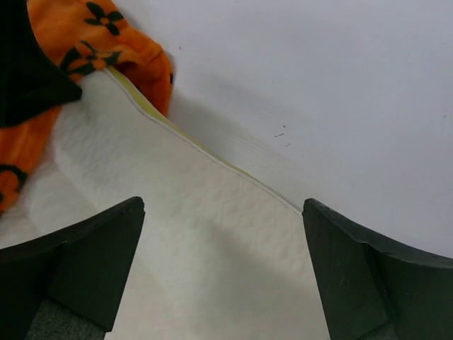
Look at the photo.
Measured from the fingertips, the cloth seen at (82, 49) is 22.7 centimetres away.
